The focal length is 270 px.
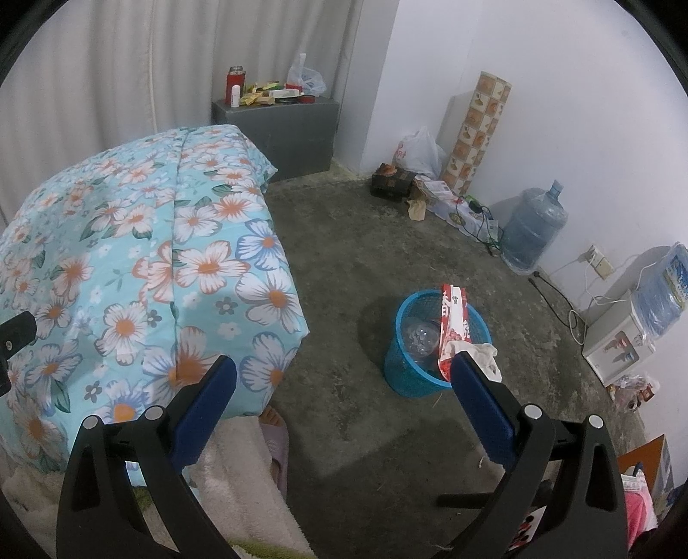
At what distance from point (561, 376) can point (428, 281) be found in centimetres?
72.9

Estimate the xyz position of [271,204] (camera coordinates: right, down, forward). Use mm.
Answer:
(-306, -350, 1101)

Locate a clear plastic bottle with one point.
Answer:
(419, 336)

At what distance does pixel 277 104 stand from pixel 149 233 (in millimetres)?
1011

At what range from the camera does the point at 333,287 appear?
0.867 meters

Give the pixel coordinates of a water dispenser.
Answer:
(619, 344)

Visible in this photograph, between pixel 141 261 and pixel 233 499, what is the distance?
9.49 inches

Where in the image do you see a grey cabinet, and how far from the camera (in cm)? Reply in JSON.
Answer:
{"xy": [280, 125], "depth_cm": 99.3}

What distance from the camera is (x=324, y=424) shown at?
592mm

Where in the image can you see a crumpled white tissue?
(483, 359)

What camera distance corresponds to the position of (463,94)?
1152 millimetres

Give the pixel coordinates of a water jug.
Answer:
(533, 227)

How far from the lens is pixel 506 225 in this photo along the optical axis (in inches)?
45.27

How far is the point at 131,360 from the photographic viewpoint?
0.144 meters

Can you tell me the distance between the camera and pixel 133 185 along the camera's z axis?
0.938ft

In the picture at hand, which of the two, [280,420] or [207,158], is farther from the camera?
[280,420]

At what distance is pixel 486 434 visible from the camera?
0.234 feet

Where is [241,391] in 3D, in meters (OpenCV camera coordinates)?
(-0.071, 0.076, 0.168)

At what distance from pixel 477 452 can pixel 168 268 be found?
82.6cm

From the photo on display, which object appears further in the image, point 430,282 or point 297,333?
point 430,282

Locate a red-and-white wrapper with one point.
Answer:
(453,326)

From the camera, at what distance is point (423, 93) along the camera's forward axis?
110.5 cm

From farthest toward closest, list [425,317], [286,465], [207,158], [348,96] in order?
1. [348,96]
2. [425,317]
3. [286,465]
4. [207,158]
